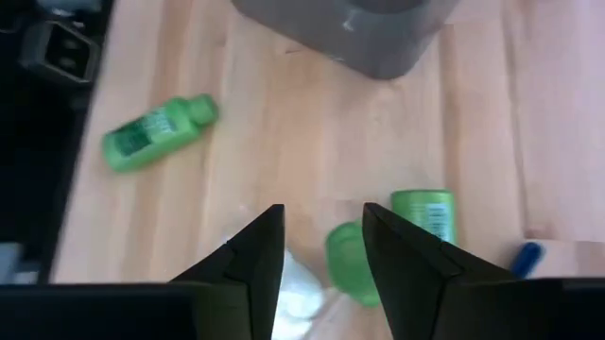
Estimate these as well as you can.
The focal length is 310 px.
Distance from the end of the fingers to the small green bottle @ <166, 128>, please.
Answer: Roughly 181 mm.
